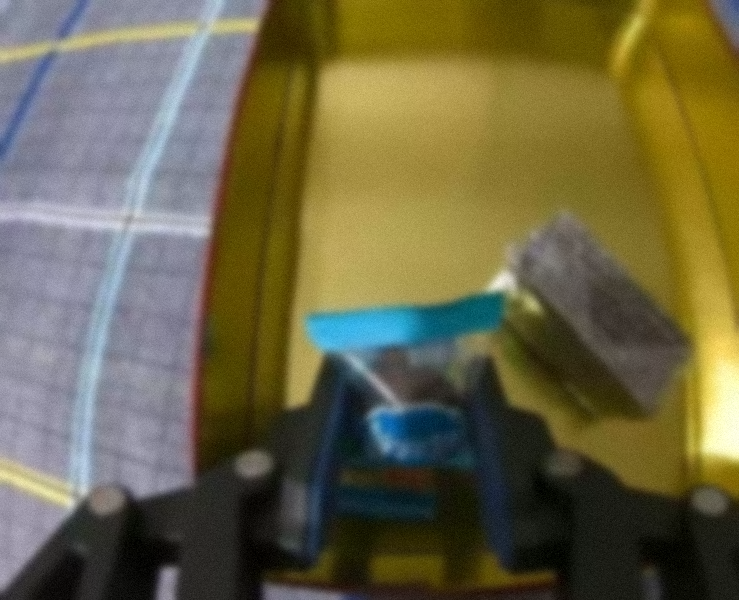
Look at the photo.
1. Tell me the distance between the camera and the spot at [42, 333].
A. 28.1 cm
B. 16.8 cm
B
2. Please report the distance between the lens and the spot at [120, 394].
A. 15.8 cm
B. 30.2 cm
A
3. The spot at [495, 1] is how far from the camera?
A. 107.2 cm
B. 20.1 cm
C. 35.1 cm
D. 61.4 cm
B
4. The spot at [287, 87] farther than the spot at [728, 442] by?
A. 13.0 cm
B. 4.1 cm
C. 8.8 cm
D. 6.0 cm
B
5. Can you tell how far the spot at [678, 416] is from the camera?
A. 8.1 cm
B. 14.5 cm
B
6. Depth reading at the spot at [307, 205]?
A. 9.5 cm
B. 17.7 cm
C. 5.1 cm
B
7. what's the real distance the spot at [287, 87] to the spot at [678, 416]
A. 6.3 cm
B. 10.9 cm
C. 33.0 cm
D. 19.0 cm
D
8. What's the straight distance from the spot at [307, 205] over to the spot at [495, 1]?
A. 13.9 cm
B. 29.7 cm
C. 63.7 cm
A
